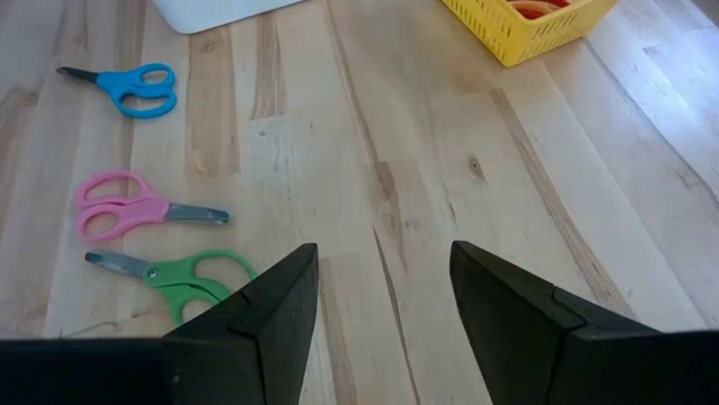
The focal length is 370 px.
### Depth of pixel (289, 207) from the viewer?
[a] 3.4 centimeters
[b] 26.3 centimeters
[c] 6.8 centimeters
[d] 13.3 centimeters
[b]

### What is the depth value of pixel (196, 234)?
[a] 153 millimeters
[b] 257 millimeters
[b]

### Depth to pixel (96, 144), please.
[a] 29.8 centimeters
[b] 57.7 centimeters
[a]

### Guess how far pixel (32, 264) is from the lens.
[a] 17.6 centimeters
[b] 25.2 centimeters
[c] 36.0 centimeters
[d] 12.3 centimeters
[b]

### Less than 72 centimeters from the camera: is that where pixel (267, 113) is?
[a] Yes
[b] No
[a]

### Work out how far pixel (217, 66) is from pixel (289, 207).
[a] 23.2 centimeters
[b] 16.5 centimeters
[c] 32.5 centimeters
[b]

